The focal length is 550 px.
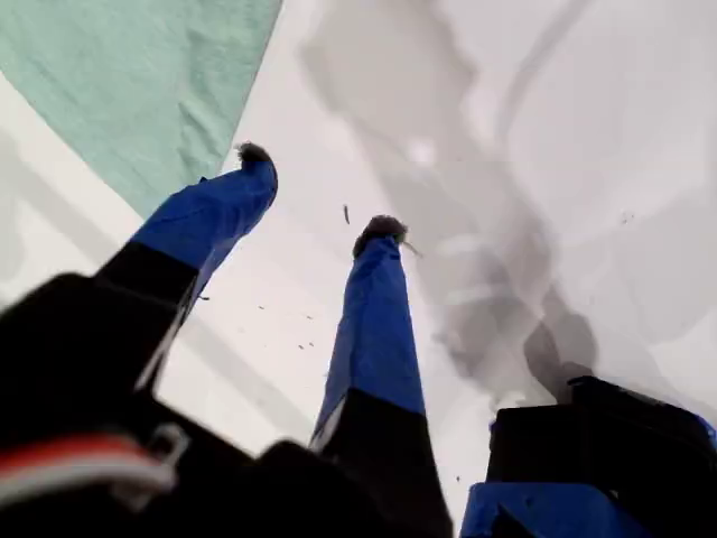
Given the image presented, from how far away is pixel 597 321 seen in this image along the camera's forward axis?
0.250 meters

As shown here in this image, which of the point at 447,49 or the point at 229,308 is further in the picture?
the point at 229,308

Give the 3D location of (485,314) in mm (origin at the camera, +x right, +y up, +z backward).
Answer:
(64, -22, -269)

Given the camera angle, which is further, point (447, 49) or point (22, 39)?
point (22, 39)

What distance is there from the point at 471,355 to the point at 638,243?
98 mm

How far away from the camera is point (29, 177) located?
370 mm

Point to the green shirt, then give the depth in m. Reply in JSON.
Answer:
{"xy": [134, 79], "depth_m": 0.279}

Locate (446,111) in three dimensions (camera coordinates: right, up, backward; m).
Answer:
(0.037, 0.065, -0.225)

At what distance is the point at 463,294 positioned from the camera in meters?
0.268

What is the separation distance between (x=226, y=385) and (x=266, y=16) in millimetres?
239

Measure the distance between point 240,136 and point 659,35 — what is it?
178 millimetres

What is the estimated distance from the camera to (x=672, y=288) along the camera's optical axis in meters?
0.230

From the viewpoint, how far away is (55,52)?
29.3 centimetres

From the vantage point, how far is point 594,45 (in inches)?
7.73

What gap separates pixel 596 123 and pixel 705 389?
5.24 inches

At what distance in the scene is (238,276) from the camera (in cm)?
31.7

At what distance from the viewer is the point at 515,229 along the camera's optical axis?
0.241 metres
